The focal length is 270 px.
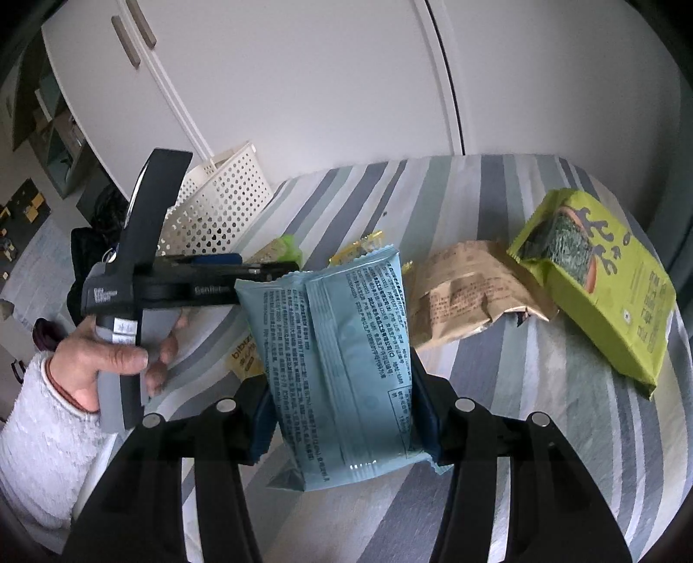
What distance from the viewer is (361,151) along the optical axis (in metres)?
0.362

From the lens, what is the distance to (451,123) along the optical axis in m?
0.284

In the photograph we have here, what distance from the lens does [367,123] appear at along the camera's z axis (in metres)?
0.321

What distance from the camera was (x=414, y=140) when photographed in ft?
1.056

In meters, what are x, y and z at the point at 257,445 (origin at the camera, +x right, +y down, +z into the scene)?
(-0.027, 0.049, 0.067)

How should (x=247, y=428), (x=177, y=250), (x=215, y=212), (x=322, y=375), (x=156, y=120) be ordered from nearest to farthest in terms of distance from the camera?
(x=247, y=428) → (x=322, y=375) → (x=177, y=250) → (x=215, y=212) → (x=156, y=120)

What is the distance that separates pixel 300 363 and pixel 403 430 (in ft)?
0.145

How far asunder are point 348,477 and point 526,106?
15.76 inches

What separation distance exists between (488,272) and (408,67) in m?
0.275

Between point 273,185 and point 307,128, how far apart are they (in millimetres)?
128

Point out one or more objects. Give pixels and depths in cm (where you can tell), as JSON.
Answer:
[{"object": "blue packet", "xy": [342, 368], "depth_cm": 9.0}, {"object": "green seaweed packet", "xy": [607, 277]}]

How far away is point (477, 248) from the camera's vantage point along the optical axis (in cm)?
16.4

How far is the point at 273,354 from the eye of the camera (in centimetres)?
9.2

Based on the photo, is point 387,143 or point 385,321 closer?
point 385,321

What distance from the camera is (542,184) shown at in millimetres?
226

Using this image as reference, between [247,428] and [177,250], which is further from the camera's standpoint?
[177,250]

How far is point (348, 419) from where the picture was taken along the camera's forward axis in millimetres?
84

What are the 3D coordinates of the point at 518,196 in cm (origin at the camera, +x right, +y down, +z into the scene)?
(18.3, -9.5, 22.8)
